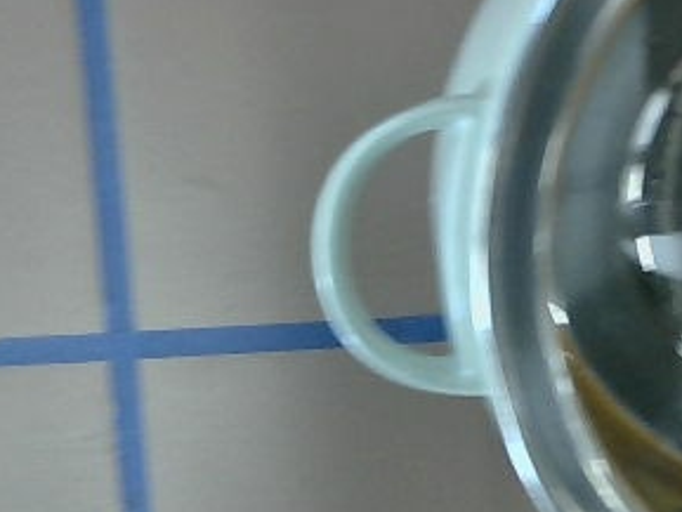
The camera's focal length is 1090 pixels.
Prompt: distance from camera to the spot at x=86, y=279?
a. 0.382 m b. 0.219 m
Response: a

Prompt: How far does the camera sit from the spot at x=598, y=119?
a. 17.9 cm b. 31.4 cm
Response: b

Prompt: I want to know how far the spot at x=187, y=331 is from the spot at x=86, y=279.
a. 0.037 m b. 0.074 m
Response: a

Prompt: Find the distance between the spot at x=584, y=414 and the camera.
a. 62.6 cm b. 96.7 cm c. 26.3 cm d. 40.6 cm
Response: c

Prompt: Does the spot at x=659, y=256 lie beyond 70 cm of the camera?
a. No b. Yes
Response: a

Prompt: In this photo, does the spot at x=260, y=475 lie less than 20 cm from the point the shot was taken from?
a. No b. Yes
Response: a

